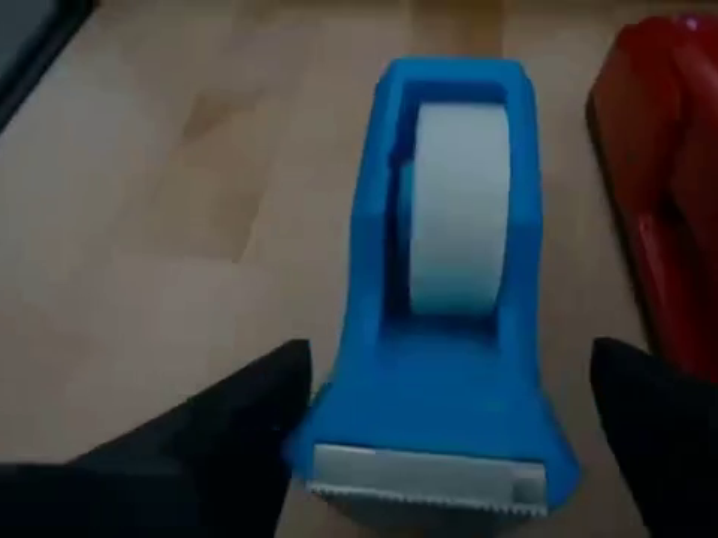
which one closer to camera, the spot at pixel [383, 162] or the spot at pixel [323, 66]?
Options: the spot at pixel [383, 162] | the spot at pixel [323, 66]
the spot at pixel [383, 162]

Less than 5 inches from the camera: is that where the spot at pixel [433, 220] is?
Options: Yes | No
Yes

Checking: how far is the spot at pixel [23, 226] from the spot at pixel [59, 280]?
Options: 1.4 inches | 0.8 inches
1.4 inches

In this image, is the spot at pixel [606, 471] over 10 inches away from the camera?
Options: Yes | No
No

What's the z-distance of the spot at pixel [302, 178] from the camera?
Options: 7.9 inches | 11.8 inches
7.9 inches

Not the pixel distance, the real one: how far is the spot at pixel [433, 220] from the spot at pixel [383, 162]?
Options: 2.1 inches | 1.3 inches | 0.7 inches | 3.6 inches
0.7 inches

